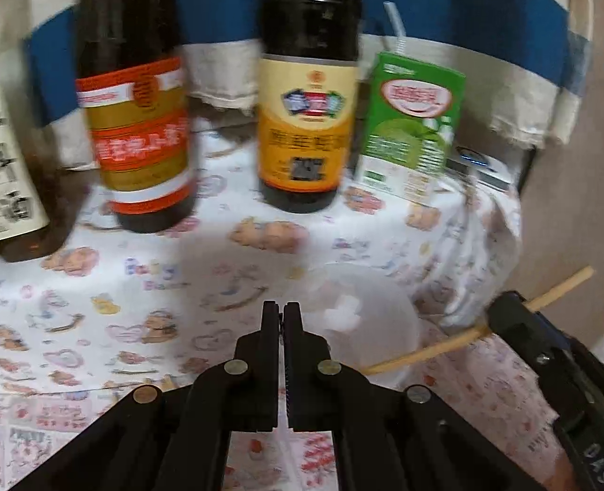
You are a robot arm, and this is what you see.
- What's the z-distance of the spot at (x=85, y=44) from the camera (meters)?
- 0.087 meters
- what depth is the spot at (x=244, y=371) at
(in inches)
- 2.9 inches
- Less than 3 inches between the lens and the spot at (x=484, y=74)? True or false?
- false
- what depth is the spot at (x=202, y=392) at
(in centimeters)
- 6.5 centimeters
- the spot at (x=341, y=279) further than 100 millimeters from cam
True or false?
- true
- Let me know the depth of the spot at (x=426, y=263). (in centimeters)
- 27.6 centimeters
